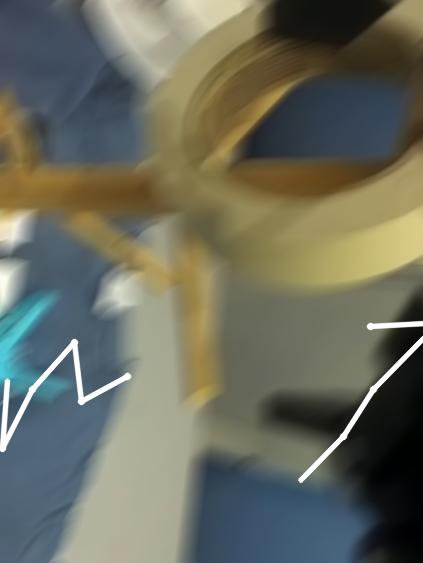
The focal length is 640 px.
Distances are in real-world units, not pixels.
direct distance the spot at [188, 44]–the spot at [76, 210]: 36.5 cm.
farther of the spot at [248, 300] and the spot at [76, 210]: The spot at [248, 300].
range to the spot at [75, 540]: 58.9 cm.
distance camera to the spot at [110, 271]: 60.1 cm.
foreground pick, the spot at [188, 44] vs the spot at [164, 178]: The spot at [164, 178].
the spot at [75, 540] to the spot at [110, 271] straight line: 25.7 cm.
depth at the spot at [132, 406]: 65.9 cm.
